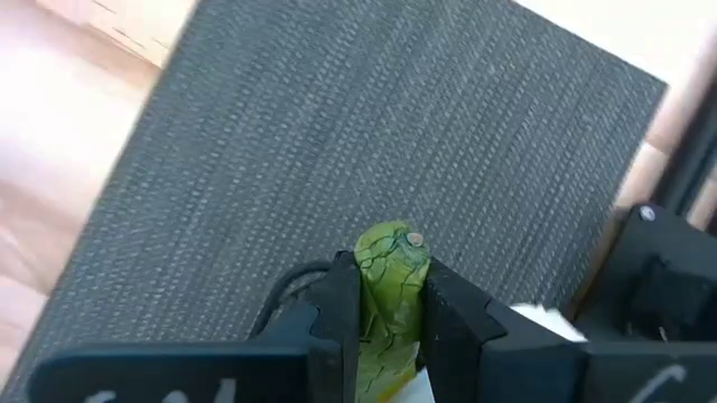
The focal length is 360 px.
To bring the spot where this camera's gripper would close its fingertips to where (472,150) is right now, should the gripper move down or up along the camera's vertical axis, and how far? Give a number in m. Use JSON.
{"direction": "up", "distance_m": 0.060}

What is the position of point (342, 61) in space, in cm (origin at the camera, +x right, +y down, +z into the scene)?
(-1.0, -10.9, 27.7)

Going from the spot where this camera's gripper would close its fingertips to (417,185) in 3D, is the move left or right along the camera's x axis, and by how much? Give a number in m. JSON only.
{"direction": "right", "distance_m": 0.037}

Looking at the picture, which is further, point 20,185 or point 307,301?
point 20,185

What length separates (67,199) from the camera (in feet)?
0.861

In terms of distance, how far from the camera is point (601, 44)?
0.294 m

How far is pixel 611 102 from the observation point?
0.294 m

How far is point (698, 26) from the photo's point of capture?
0.301m

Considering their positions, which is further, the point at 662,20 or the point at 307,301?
the point at 662,20

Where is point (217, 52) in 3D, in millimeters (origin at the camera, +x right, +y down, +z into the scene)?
(-103, -114, 271)

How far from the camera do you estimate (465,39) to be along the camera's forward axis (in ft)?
0.934

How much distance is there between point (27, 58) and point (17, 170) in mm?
82

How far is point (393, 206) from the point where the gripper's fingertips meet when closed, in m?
0.172

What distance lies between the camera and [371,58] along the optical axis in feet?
0.915

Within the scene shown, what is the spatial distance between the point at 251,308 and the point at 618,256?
0.904 feet

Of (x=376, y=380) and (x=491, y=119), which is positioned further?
(x=491, y=119)

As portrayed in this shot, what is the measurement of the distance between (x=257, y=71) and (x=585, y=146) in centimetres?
26.6

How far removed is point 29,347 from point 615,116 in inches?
18.97

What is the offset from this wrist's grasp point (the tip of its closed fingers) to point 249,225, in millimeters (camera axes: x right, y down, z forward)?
(-90, -2, 162)

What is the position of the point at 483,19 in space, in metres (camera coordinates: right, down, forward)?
(0.101, -0.146, 0.286)

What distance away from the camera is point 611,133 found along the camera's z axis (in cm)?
29.3

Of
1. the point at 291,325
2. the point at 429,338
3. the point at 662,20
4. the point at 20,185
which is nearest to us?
the point at 291,325

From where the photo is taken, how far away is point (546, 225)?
288 mm

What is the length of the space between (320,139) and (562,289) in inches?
8.88

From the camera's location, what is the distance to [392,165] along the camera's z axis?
279 millimetres

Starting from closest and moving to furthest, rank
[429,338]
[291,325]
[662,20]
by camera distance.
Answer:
1. [291,325]
2. [429,338]
3. [662,20]

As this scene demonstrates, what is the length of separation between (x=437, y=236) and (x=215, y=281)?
0.561 ft
